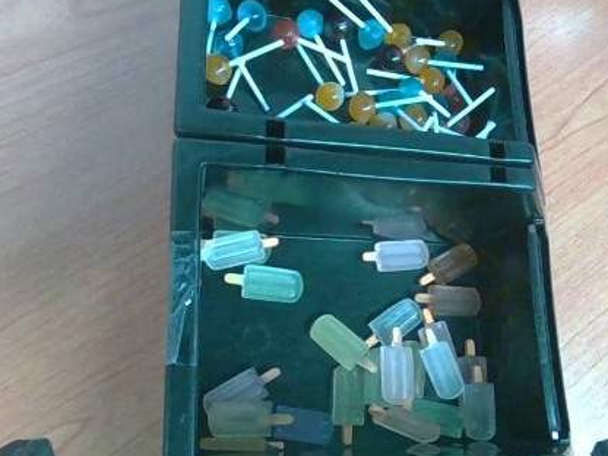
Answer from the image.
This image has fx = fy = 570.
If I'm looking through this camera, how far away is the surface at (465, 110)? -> about 29.8cm
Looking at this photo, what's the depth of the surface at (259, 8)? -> about 29.7cm
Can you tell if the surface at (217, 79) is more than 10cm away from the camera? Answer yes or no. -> yes
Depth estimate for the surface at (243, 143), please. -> about 20.3cm
